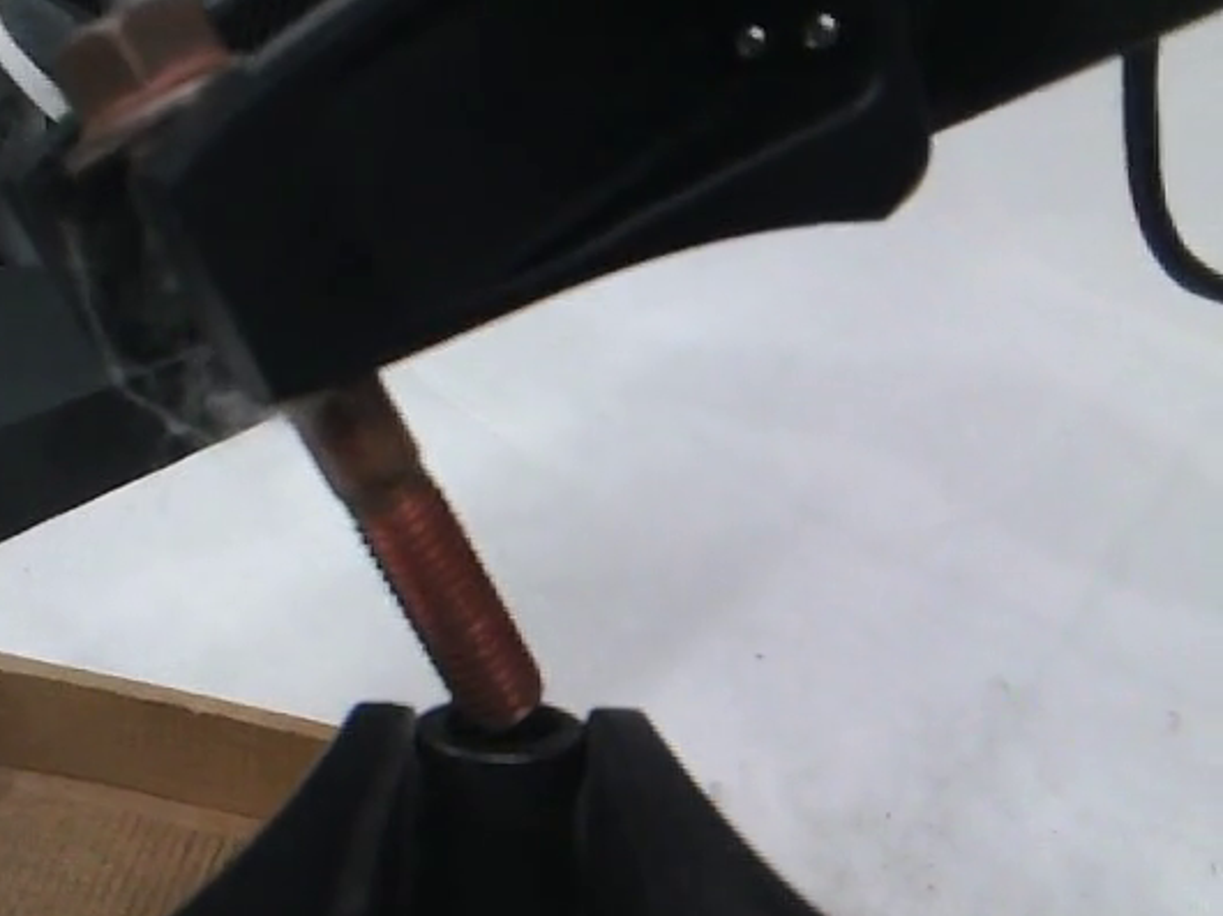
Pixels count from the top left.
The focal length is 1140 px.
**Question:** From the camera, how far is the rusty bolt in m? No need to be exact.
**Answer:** About 0.10 metres.

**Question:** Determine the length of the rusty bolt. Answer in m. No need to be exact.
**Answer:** close to 0.04 metres

